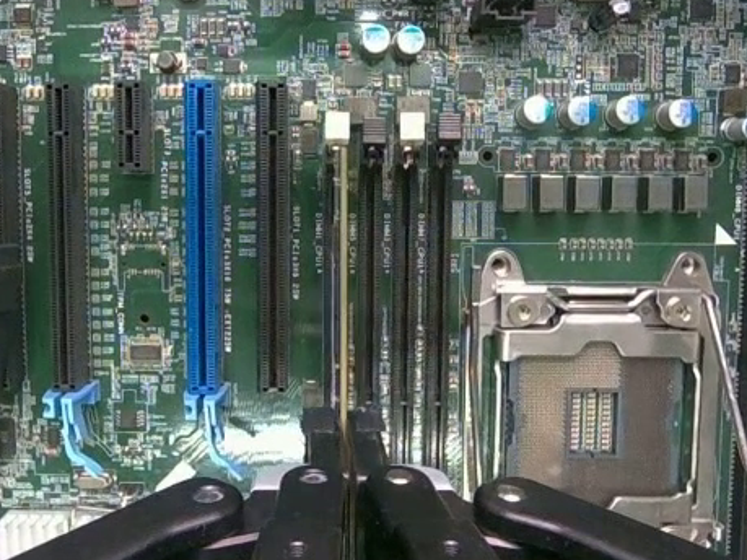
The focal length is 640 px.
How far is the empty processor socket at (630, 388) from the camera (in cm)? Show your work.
Real span ≈ 6.7 cm
Edge pixels: (493, 385), (716, 390)
Span in pixels = √((716 - 493)² + (390 - 385)²) = 223 px
Distance = focal length × real span / span in pixels = 640 × 6.7 / 223 = 19.2 cm
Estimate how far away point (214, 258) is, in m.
0.185
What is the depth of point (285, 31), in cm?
18.8
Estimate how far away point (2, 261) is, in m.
0.173
